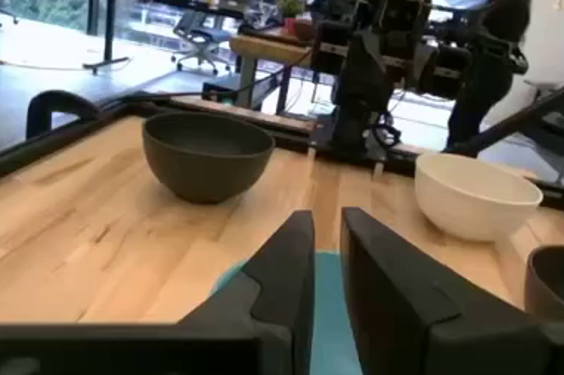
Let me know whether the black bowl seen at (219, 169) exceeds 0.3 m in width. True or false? false
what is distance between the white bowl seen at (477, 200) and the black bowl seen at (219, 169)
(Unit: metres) 0.279
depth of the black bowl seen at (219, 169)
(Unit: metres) 0.495
